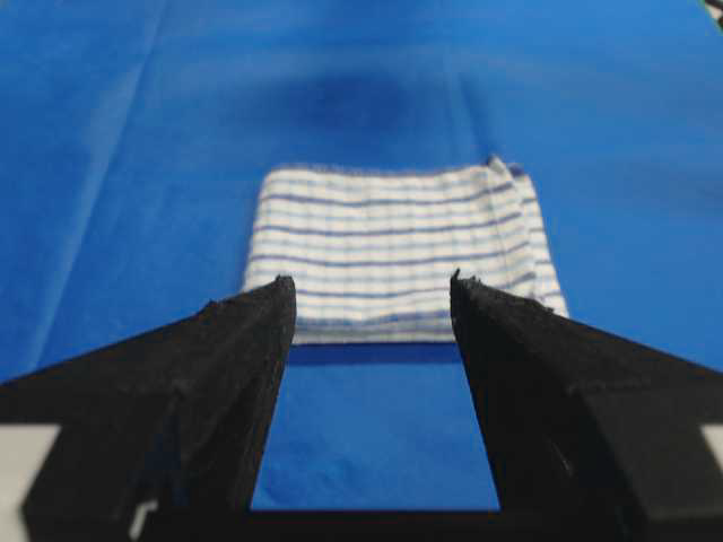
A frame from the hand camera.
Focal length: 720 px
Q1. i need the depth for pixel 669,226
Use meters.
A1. 0.460

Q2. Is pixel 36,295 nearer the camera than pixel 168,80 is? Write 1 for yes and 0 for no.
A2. 1

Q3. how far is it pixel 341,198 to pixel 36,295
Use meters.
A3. 0.198

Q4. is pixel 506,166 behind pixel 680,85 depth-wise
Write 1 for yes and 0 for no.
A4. 0

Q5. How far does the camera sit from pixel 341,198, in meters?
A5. 0.471

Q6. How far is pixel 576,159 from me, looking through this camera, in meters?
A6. 0.513

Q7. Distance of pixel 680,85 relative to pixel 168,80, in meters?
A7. 0.423

